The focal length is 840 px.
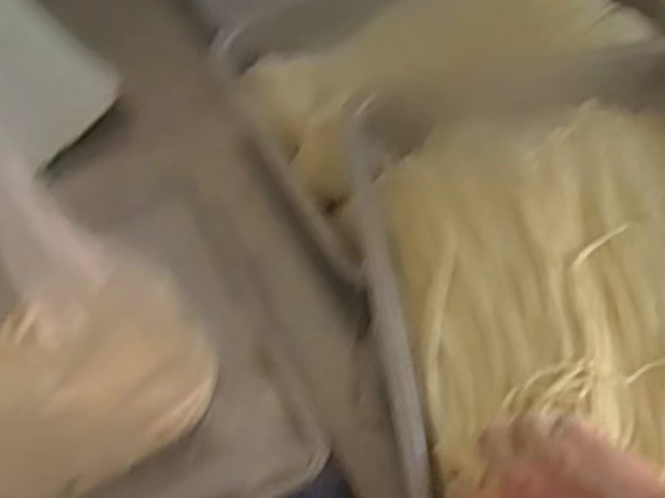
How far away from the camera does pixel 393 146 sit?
643 millimetres

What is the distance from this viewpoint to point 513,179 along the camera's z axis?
0.565m

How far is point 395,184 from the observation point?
0.595 meters

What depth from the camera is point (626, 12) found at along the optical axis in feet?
2.374

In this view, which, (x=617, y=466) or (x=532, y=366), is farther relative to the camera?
(x=532, y=366)

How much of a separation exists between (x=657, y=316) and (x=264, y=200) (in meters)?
0.354

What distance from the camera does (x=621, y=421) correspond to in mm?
498

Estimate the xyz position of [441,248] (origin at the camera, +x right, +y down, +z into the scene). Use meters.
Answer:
(0.074, 0.000, 0.558)

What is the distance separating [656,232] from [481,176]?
0.423 feet

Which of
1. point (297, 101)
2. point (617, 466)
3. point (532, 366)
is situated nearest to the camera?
point (617, 466)

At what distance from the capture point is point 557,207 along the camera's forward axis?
55.4 cm

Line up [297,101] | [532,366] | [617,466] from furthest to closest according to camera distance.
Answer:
[297,101]
[532,366]
[617,466]

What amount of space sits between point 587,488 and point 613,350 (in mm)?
152

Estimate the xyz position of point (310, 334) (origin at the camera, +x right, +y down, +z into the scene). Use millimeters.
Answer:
(-14, 69, 684)

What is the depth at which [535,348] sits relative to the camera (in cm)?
51.1

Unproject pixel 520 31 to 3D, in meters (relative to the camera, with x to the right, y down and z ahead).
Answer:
(0.164, -0.187, 0.710)

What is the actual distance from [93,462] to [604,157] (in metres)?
0.385

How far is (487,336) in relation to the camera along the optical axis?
52.4 cm

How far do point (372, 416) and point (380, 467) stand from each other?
38 mm

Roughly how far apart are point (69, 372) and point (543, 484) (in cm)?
21.8

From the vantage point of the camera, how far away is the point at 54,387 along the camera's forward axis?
32.7 cm
